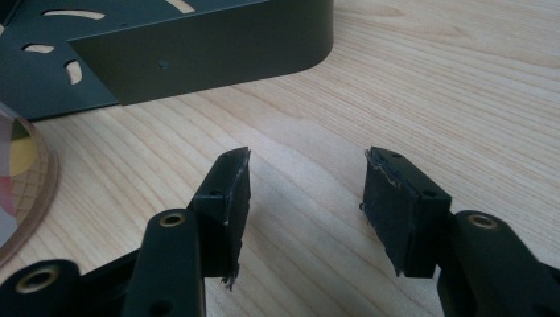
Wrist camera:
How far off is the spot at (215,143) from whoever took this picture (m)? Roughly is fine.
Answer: About 0.13 m from the camera.
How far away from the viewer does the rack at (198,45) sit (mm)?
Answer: The camera is 130 mm from the rack at (198,45).
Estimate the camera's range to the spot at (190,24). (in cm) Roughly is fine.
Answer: Roughly 12 cm.
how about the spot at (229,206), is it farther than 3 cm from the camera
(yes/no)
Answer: yes
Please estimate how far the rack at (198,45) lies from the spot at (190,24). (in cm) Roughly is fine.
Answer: 1 cm or so.
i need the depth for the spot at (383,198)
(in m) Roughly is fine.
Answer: I'd estimate 0.08 m.
